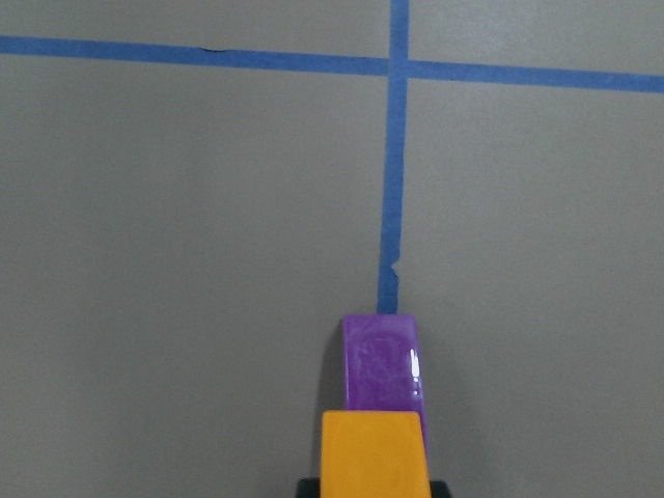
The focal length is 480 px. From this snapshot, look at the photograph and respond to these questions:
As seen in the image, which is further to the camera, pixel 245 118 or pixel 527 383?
pixel 245 118

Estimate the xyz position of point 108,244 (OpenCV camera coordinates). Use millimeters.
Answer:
(-107, -1, 229)

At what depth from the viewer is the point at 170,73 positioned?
0.24m

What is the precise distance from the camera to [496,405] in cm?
21.9

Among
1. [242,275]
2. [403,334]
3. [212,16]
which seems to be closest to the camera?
[403,334]

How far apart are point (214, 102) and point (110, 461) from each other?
17.5 centimetres

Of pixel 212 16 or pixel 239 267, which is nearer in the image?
pixel 239 267

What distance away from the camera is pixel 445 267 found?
229mm

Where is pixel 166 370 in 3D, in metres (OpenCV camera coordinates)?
(-0.076, 0.056, 0.219)

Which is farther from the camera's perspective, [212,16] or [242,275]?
[212,16]

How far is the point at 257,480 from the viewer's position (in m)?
0.21

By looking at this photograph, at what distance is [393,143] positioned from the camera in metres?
0.24

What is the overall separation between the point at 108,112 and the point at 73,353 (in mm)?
118

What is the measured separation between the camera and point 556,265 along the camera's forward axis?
0.23 m

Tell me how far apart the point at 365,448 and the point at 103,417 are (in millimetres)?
129

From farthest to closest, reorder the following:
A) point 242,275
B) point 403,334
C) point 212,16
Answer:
point 212,16 → point 242,275 → point 403,334

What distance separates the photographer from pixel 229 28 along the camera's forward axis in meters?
0.25

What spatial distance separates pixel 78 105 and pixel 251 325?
0.464ft

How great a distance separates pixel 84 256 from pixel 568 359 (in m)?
0.23

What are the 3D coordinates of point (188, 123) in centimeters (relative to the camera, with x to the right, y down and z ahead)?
(-7.2, -6.2, 24.0)

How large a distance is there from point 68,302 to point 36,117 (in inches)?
3.75

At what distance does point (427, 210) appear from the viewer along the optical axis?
234 mm

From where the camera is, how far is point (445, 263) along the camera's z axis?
23.0 cm
